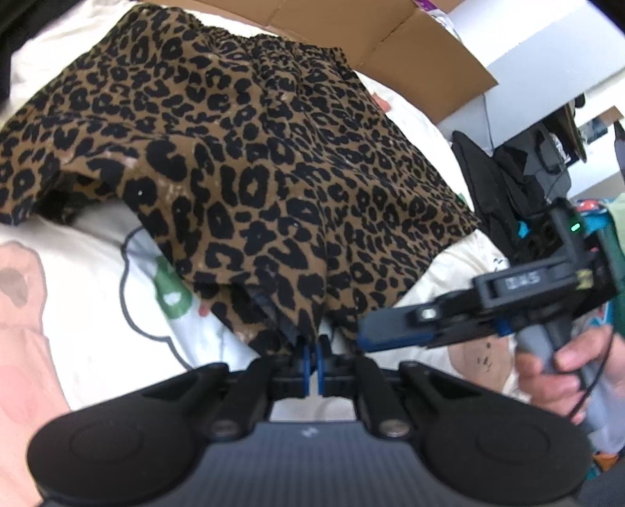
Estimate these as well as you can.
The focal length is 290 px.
| spatial distance the surface at (x=504, y=137) to the surface at (x=429, y=164) (cm) | 52 |
| estimated depth of the surface at (x=436, y=240) (cm) | 36 |
| the surface at (x=504, y=137) camera range (cm) | 66 |
| real distance the surface at (x=436, y=240) to the surface at (x=239, y=397) (cm) | 35 |
| farther object (the surface at (x=422, y=154) | the surface at (x=321, y=77)) | surface at (x=422, y=154) |
| the surface at (x=239, y=397) z distance from camera (cm) | 8 |
| less depth (the surface at (x=429, y=164) vs the surface at (x=312, y=68)) | surface at (x=312, y=68) |
